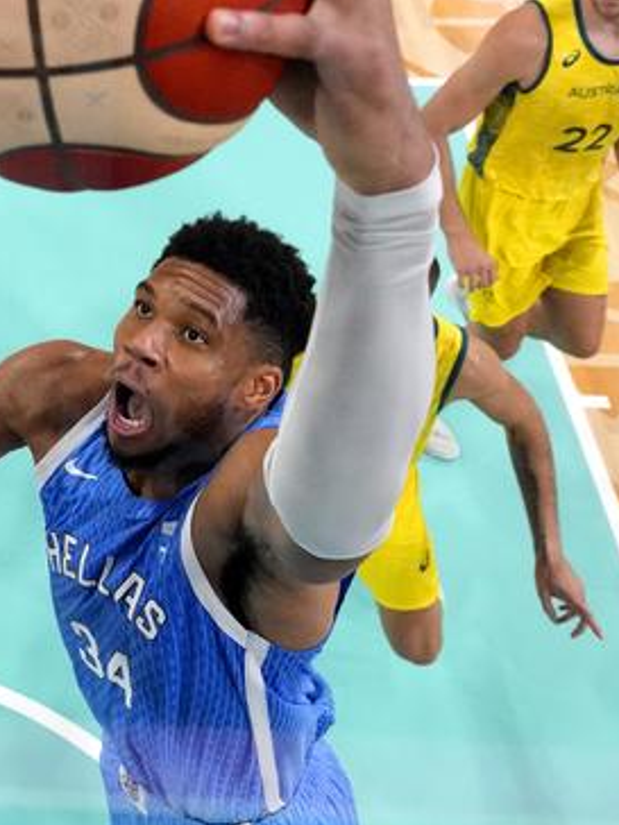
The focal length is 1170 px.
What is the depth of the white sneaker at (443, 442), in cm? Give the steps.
Edges: (441, 418), (441, 461)
Physical span across the view ≈ 13.7 cm
Apparent span = 461 - 418 = 43 px
Distance from the camera = focal length × physical span / apparent span = 1170 × 13.7 / 43 = 372.8 cm
